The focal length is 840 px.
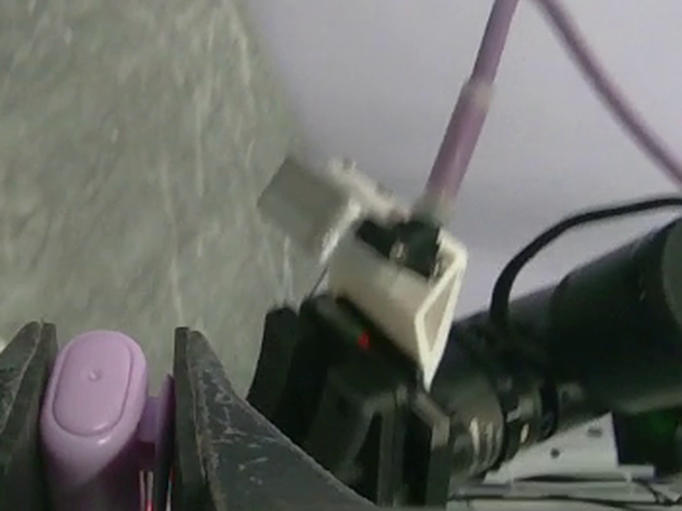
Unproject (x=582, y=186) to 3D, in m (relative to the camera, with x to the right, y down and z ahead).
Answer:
(0.202, -0.060, 0.784)

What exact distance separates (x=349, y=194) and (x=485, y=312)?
0.349 feet

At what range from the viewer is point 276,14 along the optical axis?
765mm

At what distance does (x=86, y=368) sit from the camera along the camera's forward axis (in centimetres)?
11.1

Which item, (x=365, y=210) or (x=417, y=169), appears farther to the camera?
(x=417, y=169)

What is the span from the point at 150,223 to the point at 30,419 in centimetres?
44.6

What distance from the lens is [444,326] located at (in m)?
0.29

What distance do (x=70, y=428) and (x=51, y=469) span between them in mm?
11

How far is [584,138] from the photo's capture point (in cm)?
76.3

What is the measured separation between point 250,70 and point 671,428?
0.46 metres

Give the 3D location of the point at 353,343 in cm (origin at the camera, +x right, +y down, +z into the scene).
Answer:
(0.3, 3.1, 29.9)

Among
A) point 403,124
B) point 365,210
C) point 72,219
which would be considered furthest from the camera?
point 403,124

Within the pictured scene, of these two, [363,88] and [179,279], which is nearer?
[179,279]

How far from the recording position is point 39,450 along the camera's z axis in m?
0.08

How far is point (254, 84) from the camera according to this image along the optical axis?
70.4 centimetres

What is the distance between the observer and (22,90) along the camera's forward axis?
1.428 ft

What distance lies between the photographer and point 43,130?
0.45 meters

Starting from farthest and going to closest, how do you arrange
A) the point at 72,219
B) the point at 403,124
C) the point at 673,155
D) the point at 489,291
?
the point at 489,291 → the point at 403,124 → the point at 673,155 → the point at 72,219

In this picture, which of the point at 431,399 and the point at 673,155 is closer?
the point at 431,399

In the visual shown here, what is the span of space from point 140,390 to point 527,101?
2.278 ft

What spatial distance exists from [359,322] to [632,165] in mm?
524

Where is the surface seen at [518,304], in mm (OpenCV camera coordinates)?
(67, 19, 354)

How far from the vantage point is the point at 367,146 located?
81.8 centimetres
